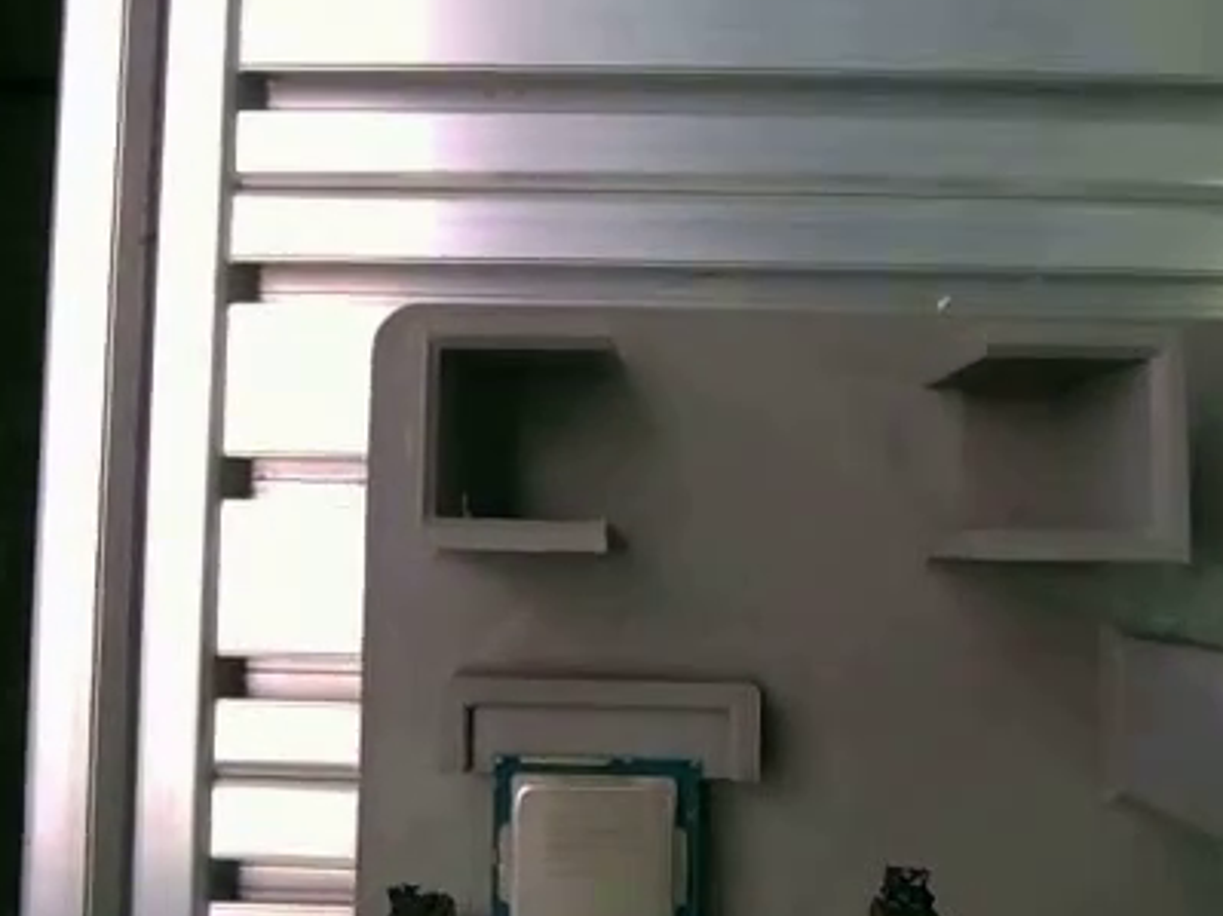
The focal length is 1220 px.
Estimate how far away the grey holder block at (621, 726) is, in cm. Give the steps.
Actual size ≈ 5.6 cm
Opposite edges: (452, 722), (758, 731)
Size in the image = √((758 − 452)² + (731 − 722)²) = 306 px
Distance = focal length × actual size / size in the image = 1220 × 5.6 / 306 = 22.3 cm
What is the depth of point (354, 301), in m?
0.25
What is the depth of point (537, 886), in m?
0.22
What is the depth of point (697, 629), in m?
0.23
